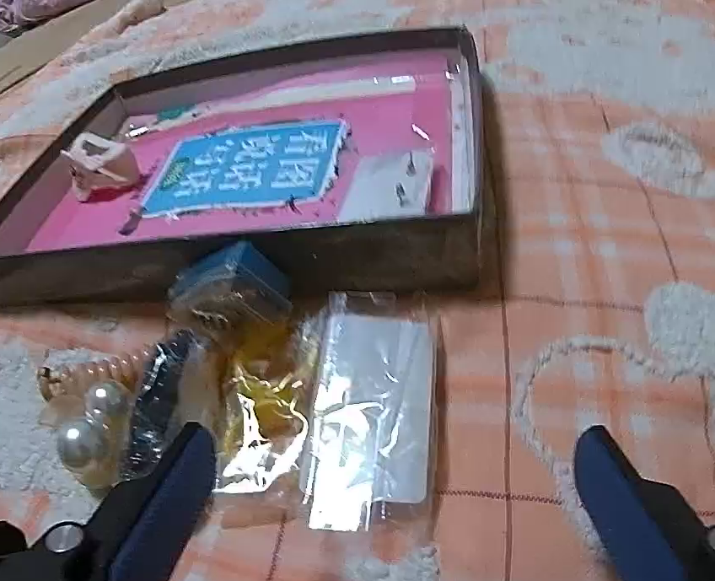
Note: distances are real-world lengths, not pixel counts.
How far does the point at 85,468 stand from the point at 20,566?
0.404 feet

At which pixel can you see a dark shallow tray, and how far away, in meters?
(382, 251), 0.196 meters

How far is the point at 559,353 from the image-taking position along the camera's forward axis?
0.588 ft

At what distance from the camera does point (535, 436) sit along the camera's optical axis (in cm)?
16.1

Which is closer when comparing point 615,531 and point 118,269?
point 615,531

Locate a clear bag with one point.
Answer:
(264, 407)

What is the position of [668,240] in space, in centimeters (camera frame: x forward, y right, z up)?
(20.3, 14.0, 2.3)

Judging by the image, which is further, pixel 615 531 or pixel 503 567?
pixel 503 567

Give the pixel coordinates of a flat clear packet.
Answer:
(374, 407)

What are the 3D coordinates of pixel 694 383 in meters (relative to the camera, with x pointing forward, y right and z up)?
(0.158, 0.122, -0.034)

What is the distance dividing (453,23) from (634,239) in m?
0.332

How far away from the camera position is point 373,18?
0.489 m

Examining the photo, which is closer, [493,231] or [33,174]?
[493,231]

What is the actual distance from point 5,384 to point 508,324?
25.6 centimetres

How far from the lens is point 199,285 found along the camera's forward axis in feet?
0.644

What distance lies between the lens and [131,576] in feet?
0.224

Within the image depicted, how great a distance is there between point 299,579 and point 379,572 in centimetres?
2.6

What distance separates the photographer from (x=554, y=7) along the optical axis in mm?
452

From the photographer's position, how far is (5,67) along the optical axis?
0.940m

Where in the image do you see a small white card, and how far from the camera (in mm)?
[392,185], 248 mm

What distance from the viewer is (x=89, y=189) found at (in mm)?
319
